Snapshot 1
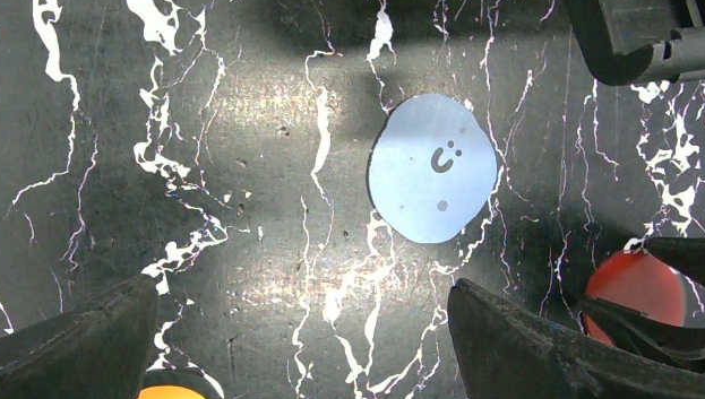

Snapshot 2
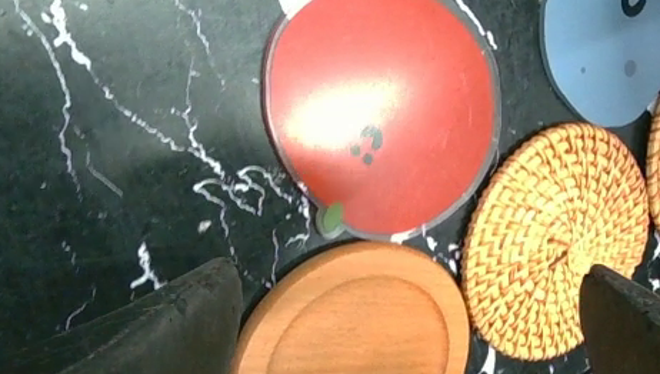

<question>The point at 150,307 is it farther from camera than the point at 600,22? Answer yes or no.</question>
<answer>no</answer>
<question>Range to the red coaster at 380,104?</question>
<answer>20 cm</answer>
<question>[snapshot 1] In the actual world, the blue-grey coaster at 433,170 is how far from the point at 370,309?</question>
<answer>9 cm</answer>
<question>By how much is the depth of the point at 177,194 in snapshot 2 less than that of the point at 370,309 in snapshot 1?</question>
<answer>12 cm</answer>
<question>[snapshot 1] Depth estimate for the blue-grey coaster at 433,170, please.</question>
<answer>30 cm</answer>
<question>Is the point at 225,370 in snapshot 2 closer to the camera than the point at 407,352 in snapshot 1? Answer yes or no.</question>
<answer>yes</answer>
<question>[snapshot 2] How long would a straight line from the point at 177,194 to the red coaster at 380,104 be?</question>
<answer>7 cm</answer>
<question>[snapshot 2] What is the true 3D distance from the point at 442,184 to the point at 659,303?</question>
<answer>11 cm</answer>
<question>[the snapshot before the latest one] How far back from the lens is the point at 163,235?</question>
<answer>26 cm</answer>
